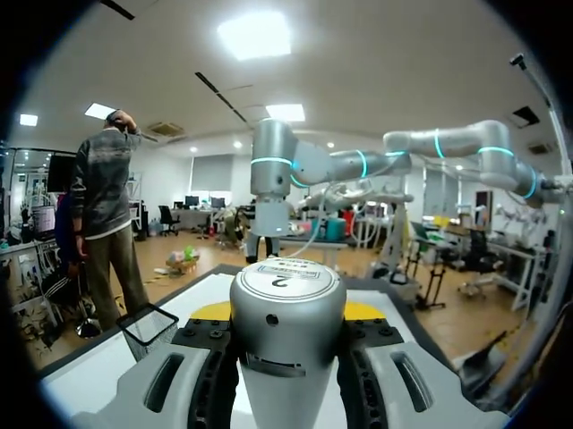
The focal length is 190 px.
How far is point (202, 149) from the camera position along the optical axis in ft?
15.213

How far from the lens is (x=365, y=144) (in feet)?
12.999

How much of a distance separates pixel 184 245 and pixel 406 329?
14.124 feet

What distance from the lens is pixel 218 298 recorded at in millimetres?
457

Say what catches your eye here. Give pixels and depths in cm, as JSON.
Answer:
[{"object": "probe", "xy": [287, 330], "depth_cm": 6.3}]

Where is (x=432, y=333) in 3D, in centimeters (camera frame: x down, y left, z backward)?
(102.7, -129.2, -113.2)

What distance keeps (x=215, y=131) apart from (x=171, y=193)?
2452 millimetres

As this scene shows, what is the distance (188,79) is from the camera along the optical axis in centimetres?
169.0

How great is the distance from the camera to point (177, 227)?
16.397ft

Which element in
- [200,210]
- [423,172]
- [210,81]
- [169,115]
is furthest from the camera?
[200,210]

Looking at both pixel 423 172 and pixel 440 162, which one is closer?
pixel 440 162

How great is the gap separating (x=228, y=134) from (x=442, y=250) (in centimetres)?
444.8

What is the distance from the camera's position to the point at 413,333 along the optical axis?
30.6 centimetres

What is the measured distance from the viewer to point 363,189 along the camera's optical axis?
1398 mm

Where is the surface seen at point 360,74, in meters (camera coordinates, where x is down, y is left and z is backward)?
(-1.772, -0.832, -1.659)

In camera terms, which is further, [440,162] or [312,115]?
[440,162]

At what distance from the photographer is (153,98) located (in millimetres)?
1882

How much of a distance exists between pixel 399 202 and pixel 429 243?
2.054ft
